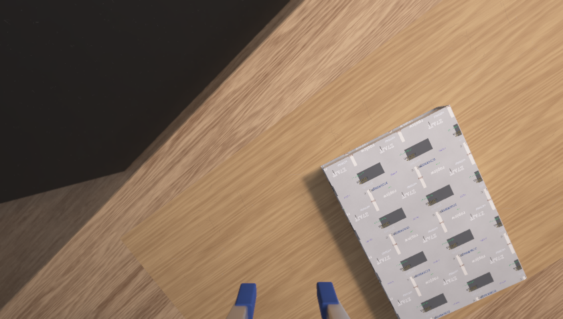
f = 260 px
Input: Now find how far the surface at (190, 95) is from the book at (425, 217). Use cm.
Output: About 93.8 centimeters
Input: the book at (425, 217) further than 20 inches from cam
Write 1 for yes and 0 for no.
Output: 0
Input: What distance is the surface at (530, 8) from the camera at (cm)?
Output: About 25.9 centimeters
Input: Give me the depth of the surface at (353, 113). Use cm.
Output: About 27.3 centimeters
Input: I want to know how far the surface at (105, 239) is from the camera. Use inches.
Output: About 11.6 inches
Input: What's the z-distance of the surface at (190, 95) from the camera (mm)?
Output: About 1005 millimeters
